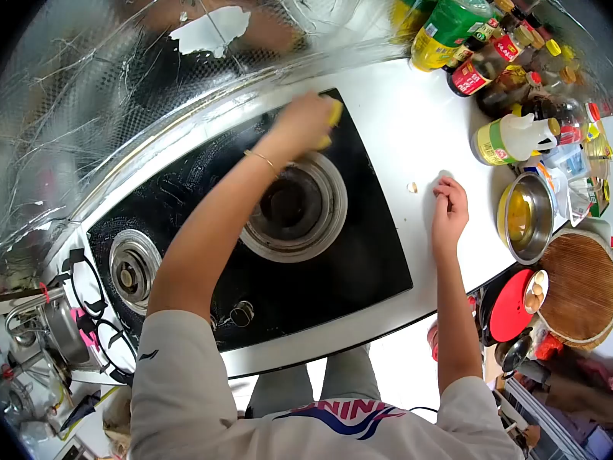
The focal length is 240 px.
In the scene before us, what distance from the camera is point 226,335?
1.467 feet

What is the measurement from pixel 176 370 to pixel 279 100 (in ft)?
1.486

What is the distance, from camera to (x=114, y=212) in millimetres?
438

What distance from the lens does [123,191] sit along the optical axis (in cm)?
45.8

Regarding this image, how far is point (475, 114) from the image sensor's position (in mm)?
382

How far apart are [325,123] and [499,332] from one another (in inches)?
35.92

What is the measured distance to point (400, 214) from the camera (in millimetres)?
410

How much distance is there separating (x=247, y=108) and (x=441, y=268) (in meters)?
0.470

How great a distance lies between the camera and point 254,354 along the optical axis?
445 mm

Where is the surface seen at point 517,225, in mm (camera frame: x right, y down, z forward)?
(490, -17, 385)

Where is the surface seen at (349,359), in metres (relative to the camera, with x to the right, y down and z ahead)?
(0.132, 0.413, 0.662)

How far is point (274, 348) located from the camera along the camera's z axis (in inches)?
17.28

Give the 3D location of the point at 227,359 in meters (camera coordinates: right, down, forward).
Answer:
(-0.177, 0.282, 0.441)

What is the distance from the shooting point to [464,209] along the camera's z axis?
0.350 metres

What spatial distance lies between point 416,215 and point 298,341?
33.8cm

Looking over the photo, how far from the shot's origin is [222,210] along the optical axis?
237 mm

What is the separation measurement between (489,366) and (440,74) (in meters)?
1.958
